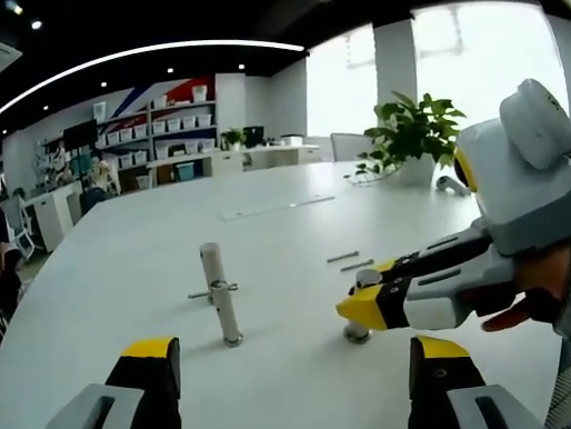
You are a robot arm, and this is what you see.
the spot at pixel column 314, row 198 distance to camera - 0.61m
the spot at pixel column 404, row 65 distance to camera - 2.17m
the spot at pixel column 108, row 128 distance to camera - 3.95m
the spot at pixel column 331, row 113 distance from lens - 3.91m
measured depth of the spot at pixel column 440, row 269 - 0.14m
the spot at pixel column 224, row 400 depth estimate - 0.12m
the spot at pixel column 342, row 98 range from camera - 3.57m
